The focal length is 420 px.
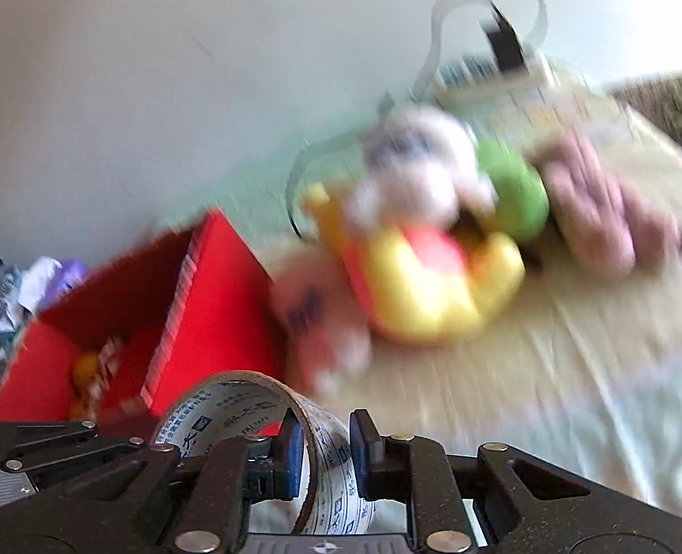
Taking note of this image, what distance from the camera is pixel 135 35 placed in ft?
1.864

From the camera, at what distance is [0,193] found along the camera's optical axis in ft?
2.364

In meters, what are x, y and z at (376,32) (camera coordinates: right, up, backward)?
(0.060, 0.396, -0.609)

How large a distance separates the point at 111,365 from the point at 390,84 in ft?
1.958

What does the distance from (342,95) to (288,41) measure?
132 millimetres

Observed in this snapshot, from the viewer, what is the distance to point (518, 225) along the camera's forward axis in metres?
0.271

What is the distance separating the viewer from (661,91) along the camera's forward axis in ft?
1.778

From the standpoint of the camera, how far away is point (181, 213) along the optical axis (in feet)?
2.446

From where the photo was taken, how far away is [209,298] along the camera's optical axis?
289mm

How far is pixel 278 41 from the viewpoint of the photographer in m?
0.611

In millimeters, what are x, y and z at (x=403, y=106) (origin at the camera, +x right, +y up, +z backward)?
(99, 269, -633)

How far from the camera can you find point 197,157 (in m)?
0.739

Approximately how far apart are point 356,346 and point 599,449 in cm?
17.4

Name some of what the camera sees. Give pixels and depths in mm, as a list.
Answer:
- red box (192,308): 268 mm
- tape roll (330,474): 111 mm

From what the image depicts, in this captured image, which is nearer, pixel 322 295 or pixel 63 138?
pixel 322 295

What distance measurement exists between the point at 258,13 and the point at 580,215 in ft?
1.864

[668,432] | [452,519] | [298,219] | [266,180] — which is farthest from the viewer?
[266,180]

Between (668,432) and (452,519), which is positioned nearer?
(452,519)
